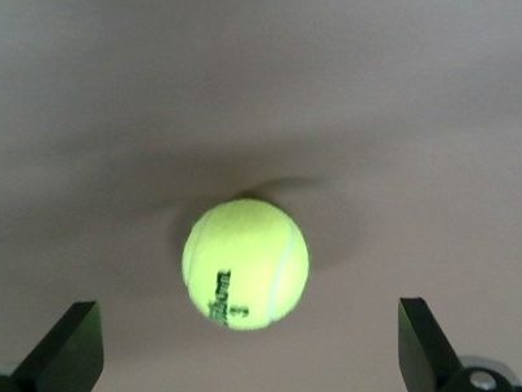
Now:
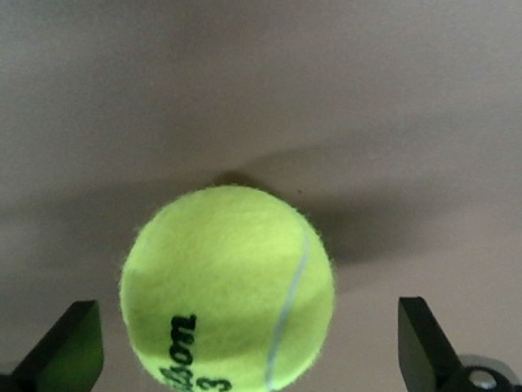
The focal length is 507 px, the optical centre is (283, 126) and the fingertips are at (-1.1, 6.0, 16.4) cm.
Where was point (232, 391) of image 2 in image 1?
[249, 317]
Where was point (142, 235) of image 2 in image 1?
[195, 231]
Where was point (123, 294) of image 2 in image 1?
[185, 266]
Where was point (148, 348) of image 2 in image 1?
[204, 291]
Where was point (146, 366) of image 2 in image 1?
[198, 304]
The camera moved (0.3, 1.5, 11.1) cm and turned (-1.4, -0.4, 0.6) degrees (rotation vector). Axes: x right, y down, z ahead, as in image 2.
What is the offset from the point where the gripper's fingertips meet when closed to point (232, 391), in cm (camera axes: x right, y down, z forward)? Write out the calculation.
Match in image 1: (249, 317)
Lens distortion: small
Without the rotation = (249, 317) rotated by (1.4, 0.4, -0.6) degrees = (255, 303)
Shift in y = 303 − 391 = -88 px
Pixels from centre = 303 − 126 = 177 px
Depth = (focal length × move down − pixels from centre × move ahead) ÷ shift = (507 × 1.5 − 177 × 11.1) ÷ (-88) = (760.5 − 1964.7) ÷ (-88) = -1204.2 ÷ (-88) = 13.7 cm
Right of the camera = (x − centre x) × depth ÷ focal length = (232 − 283) × 13.7 ÷ 507 = -1.4 cm
Down from the camera = (y − centre y) × depth ÷ focal length = (391 − 126) × 13.7 ÷ 507 = 7.2 cm
Offset = (right, down, depth) − fingertips = (-1.4, 7.2, 13.7) − (-1.1, 6.0, 16.4) = (-0.3, 1.2, -2.7) cm
Between the fingers? maybe
